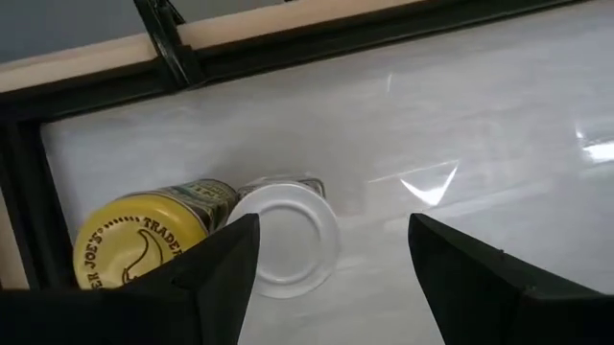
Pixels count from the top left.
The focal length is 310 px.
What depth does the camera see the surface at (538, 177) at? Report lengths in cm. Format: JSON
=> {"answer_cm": 23.1}
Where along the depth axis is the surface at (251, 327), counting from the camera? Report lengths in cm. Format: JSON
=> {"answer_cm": 22.7}
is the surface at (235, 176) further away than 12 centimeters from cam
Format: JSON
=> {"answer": true}
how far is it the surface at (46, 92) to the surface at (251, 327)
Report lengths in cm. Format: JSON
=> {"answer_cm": 21.1}
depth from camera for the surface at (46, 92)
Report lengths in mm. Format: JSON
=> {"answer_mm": 199}
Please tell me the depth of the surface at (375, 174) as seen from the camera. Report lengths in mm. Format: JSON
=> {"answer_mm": 226}
